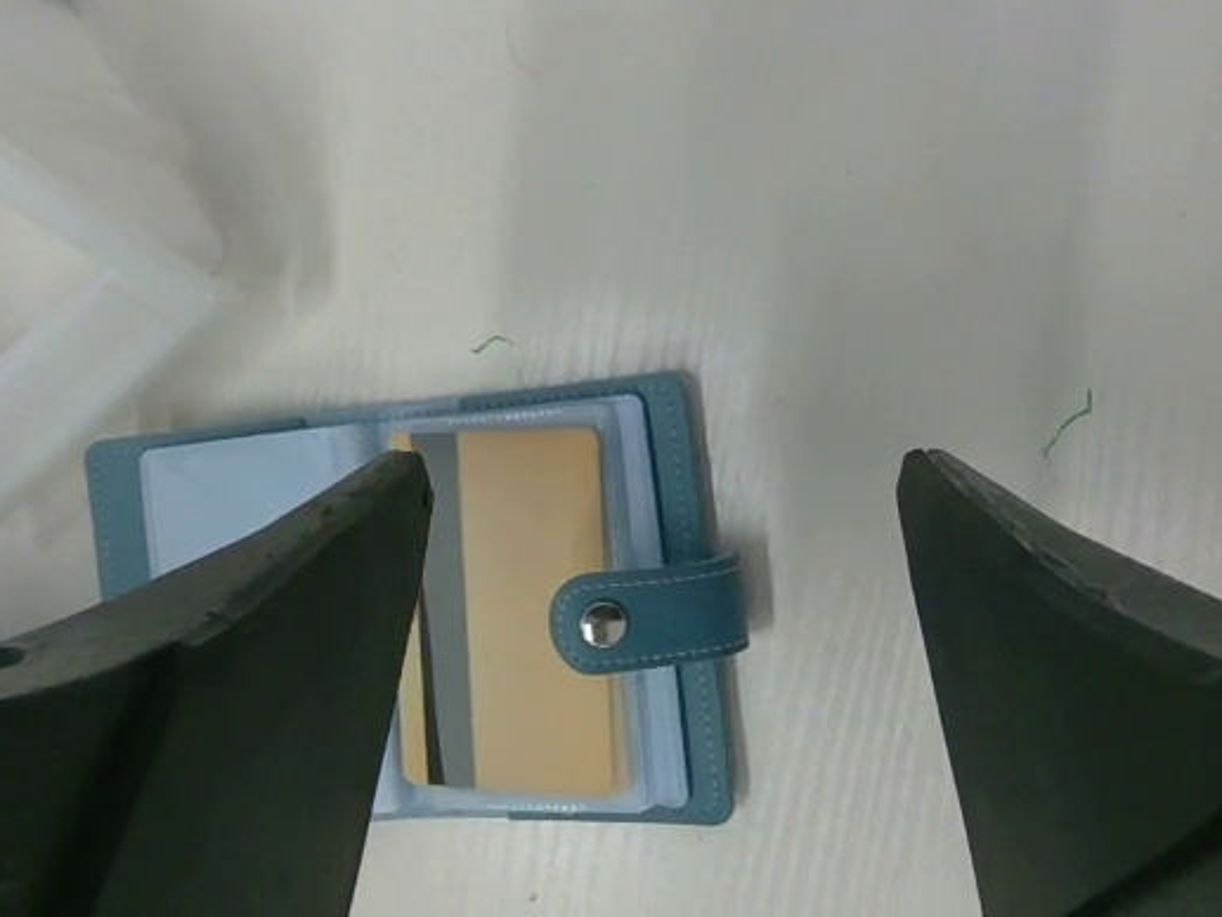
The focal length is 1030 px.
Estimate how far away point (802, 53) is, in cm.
23.4
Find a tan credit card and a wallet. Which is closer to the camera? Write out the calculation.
Tan credit card: pixel (511, 726), depth ≈ 24.0 cm
Wallet: pixel (582, 599), depth ≈ 21.6 cm
Comparison: 21.6 < 24.0
Closer: wallet
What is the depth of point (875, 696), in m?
0.229
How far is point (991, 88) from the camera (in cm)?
22.3
